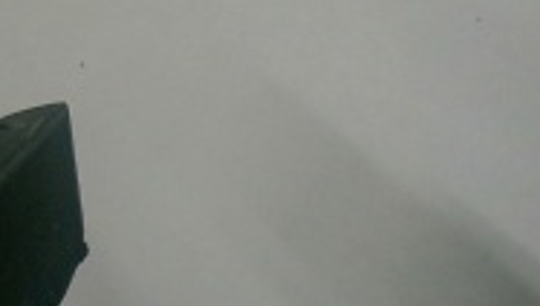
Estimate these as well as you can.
point column 454, row 165 camera range (mm)	136
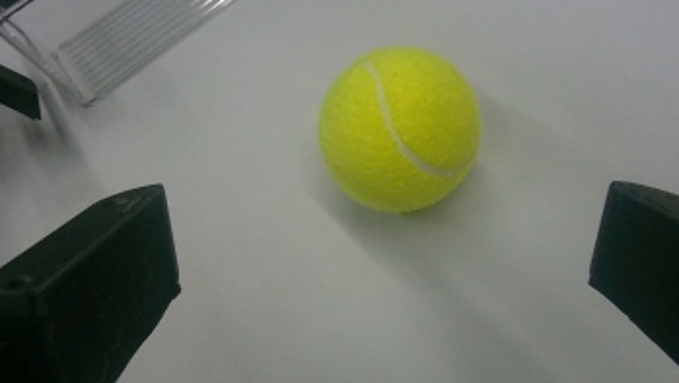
point column 368, row 100 camera range (mm)	150
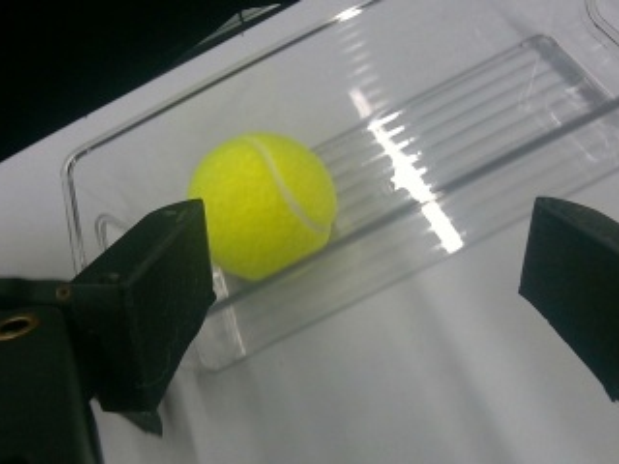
point column 374, row 292 camera range (mm)	205
